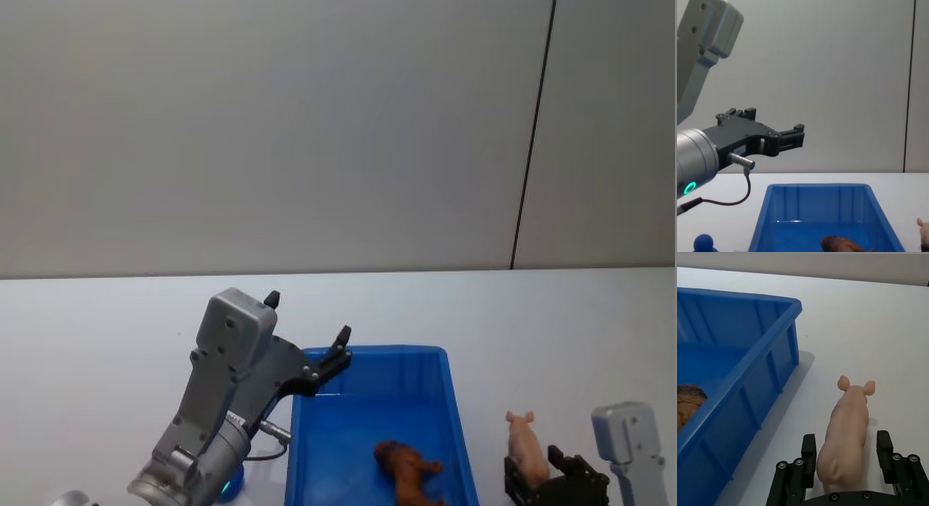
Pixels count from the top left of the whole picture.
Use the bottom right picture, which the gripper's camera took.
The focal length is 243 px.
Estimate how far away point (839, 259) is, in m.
0.460
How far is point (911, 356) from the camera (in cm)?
29.6
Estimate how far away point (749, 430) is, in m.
0.199
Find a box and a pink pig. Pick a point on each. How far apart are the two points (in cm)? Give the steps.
Box: pixel (736, 380), depth ~ 16.3 cm
Pink pig: pixel (847, 417), depth ~ 16.5 cm
Gap in the image plane ~ 7.8 cm
Depth gap = 16.5 - 16.3 = 0.2 cm
Total distance = sqrt(gap in the image plane**2 + depth gap**2) = sqrt(7.8**2 + 0.2**2) = 7.8 cm
